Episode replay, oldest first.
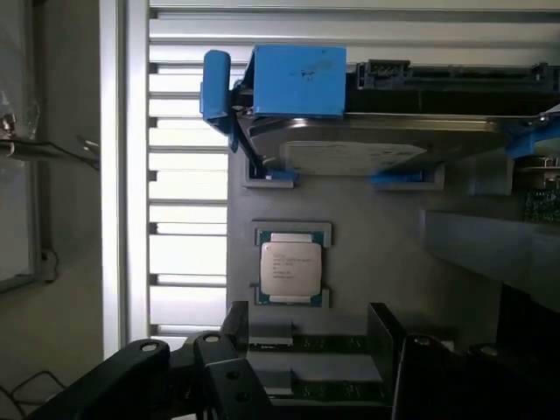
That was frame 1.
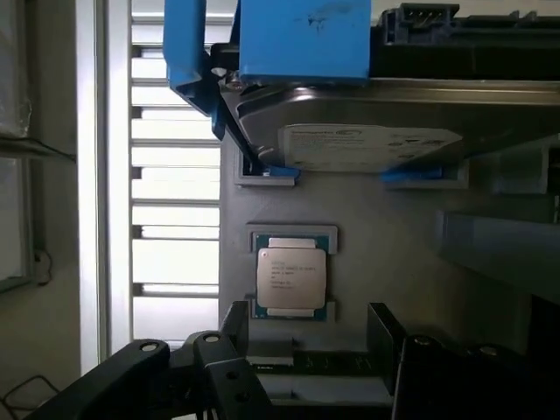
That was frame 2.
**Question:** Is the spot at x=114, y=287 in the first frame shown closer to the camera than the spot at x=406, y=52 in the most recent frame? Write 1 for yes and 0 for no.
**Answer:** 0

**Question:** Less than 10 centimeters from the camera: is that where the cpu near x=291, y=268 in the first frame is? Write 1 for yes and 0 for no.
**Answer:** 0

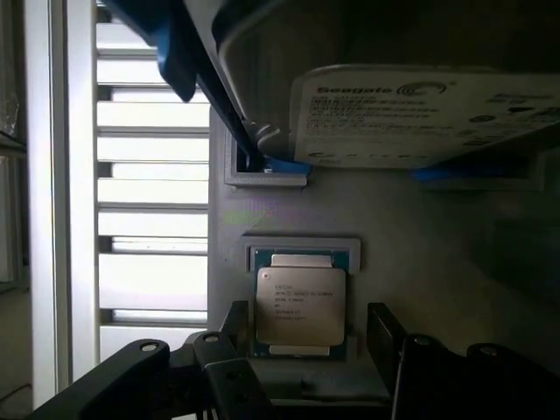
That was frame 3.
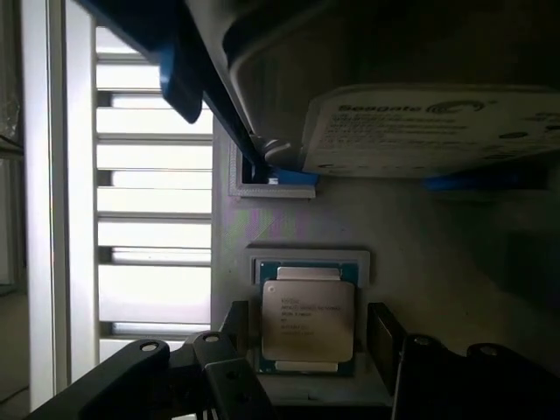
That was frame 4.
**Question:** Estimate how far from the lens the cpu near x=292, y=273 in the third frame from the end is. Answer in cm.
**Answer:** 21.1 centimeters

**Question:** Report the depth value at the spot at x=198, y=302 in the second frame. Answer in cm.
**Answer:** 23.5 centimeters

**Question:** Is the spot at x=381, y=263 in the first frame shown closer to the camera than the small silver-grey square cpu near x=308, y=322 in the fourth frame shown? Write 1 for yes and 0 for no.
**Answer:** 0

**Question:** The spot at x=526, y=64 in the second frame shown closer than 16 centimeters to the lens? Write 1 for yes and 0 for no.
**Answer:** 1

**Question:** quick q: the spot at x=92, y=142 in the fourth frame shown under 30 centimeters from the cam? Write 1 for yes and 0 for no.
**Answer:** 1

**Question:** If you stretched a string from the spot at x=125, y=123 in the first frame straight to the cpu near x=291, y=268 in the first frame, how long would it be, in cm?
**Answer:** 16.6 centimeters

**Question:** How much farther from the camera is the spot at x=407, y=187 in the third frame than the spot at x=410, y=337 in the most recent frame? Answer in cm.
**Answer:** 6.5 centimeters

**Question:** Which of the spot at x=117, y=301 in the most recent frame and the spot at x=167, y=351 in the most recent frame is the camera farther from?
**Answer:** the spot at x=117, y=301 in the most recent frame

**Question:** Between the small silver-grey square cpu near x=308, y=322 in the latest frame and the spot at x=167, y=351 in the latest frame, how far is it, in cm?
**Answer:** 7.3 centimeters

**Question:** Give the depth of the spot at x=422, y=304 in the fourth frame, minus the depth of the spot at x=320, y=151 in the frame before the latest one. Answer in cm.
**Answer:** 4.7 centimeters

